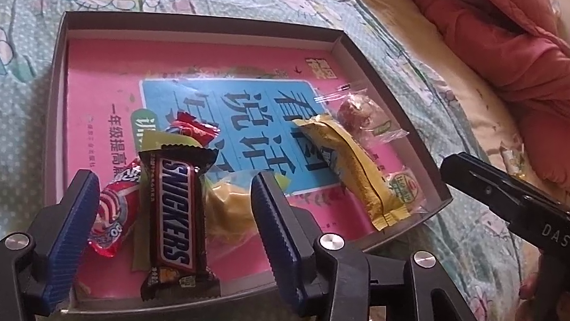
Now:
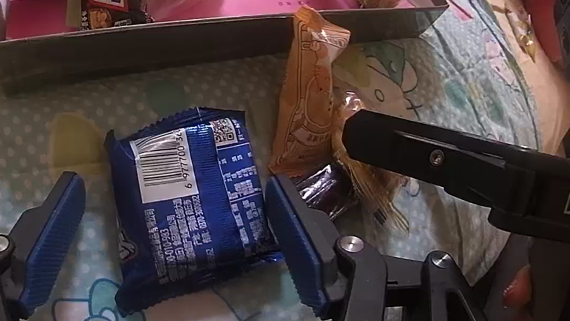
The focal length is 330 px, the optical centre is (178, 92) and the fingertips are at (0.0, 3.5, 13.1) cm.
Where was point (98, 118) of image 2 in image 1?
out of view
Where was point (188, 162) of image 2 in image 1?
out of view
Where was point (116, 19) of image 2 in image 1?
[184, 276]
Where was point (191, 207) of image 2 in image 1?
out of view
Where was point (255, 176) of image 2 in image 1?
out of view
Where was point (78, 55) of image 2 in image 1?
[151, 316]
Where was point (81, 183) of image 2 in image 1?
out of view
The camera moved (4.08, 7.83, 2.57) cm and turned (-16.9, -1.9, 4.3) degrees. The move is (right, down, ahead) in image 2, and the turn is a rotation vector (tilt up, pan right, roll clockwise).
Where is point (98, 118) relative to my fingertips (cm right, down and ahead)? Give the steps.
Same point in image 1: out of view, so can't triangulate
Depth by eye ~ 13.8 cm
Right of the camera = (x - centre x) * depth / focal length = (98 - 178) * 13.8 / 330 = -3.3 cm
Down from the camera = (y - centre y) * depth / focal length = (118 - 92) * 13.8 / 330 = 1.1 cm
Offset = (right, down, depth) - fingertips = (-3.3, 1.1, 13.8) - (0.0, 3.5, 13.1) = (-3.3, -2.4, 0.7) cm
Between the fingers? no
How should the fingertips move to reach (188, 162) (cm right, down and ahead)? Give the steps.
Same point in image 1: out of view, so can't triangulate
Depth by eye ~ 11.9 cm
Right of the camera = (x - centre x) * depth / focal length = (188 - 178) * 11.9 / 330 = 0.4 cm
Down from the camera = (y - centre y) * depth / focal length = (162 - 92) * 11.9 / 330 = 2.5 cm
Offset = (right, down, depth) - fingertips = (0.4, 2.5, 11.9) - (0.0, 3.5, 13.1) = (0.4, -1.0, -1.2) cm
Between the fingers? maybe
